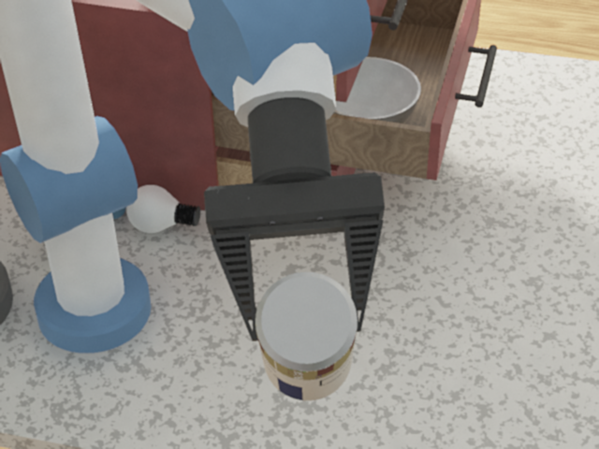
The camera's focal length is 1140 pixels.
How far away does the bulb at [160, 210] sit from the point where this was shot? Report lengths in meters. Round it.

The camera is 1.4 m from the bulb at [160, 210].

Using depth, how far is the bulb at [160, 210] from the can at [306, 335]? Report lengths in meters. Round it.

~0.7 m

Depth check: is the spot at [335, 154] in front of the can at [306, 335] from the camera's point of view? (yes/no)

No.

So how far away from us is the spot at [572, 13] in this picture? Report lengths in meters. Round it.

Estimated at 3.1 m.

